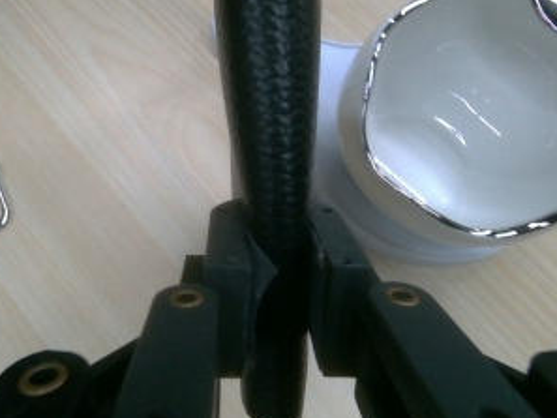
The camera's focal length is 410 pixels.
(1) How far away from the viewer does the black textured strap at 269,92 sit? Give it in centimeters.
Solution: approximately 8.2 cm
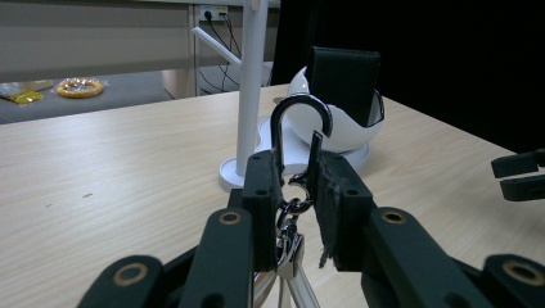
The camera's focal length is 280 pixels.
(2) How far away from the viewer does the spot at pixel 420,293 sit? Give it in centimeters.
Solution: approximately 4.8 cm
